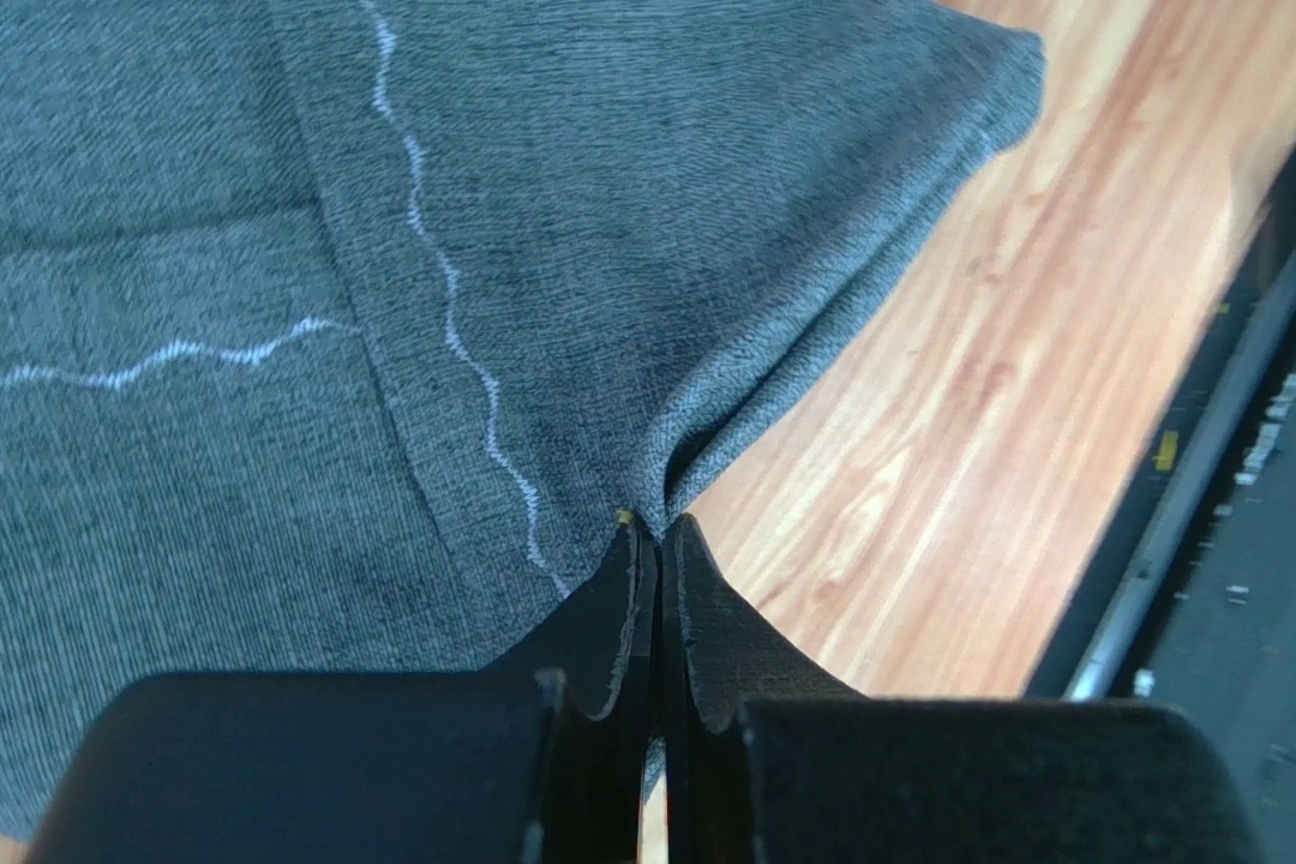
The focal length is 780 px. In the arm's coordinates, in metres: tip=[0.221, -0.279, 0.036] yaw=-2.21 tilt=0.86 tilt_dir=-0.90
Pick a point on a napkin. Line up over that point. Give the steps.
Napkin: at (210, 414)
Spot straight below the gripper: (622, 515)
Gap right in the image ≈ -0.083 m
Gap up in the image ≈ 0.022 m
Image right, in the arm's axes = (cos(yaw), sin(yaw)) = (cos(-2.21), sin(-2.21)) = (-0.597, -0.803)
Image up, in the arm's axes = (-sin(yaw), cos(yaw)) = (0.803, -0.597)
Move = gap right · image right + gap up · image up = -0.083 · (-0.597, -0.803) + 0.022 · (0.803, -0.597) = (0.067, 0.054) m
New position = tip + move = (0.221, -0.279) + (0.067, 0.054) = (0.288, -0.225) m
Length of the move = √(0.067² + 0.054²) = 0.086 m
Lined up before moving (within 0.02 m)? 0.086 ≥ 0.02, so no
